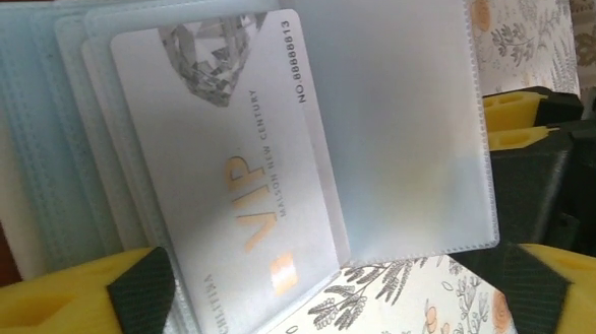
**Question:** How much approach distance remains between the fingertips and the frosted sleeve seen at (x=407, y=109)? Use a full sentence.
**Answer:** To be level with the frosted sleeve seen at (x=407, y=109), the gripper must still advance 0.041 m.

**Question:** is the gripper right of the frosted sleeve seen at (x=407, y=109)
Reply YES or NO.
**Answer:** NO

